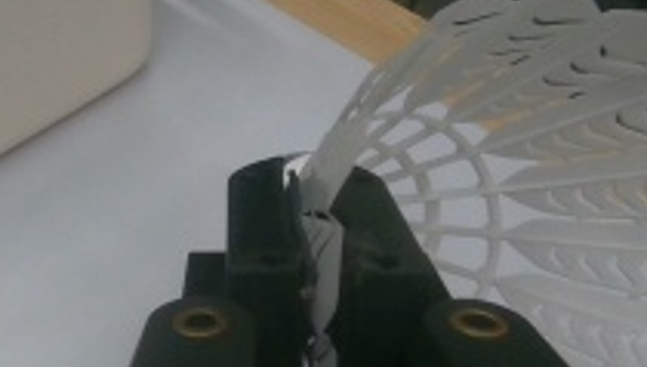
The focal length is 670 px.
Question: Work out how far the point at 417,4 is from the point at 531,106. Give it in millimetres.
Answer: 1543 millimetres

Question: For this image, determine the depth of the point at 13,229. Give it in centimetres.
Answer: 32.8 centimetres

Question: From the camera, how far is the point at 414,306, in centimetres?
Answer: 7.9 centimetres

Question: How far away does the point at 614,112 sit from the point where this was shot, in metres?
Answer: 0.144 metres

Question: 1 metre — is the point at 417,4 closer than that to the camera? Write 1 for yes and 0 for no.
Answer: 0

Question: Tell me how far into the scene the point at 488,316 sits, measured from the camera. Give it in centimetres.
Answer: 7.5 centimetres

